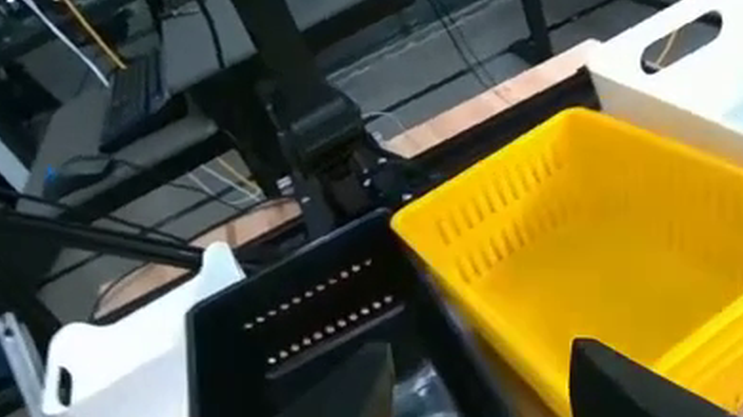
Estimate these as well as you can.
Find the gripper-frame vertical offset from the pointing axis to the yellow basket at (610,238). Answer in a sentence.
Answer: Move 42 millimetres down.
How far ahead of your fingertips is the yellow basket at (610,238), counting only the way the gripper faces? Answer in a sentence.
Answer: That'd be 197 millimetres.
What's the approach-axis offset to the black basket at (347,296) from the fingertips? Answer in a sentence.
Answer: It's 203 millimetres.
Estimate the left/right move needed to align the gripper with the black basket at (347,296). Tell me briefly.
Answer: Looks like 54 millimetres left.
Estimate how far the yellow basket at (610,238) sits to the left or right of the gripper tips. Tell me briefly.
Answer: Should be 79 millimetres right.
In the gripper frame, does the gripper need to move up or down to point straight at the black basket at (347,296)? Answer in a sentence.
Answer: It's down.
